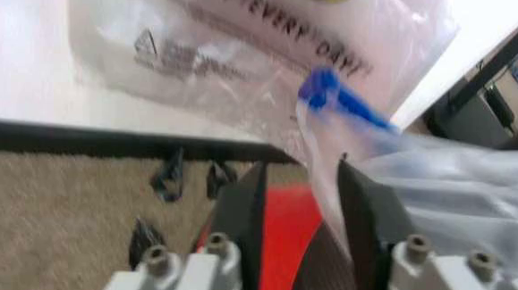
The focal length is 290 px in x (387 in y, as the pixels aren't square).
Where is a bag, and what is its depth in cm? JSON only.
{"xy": [220, 43], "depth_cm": 29.4}
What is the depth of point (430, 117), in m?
1.016
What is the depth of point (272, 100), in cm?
34.6
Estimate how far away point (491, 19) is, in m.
0.476
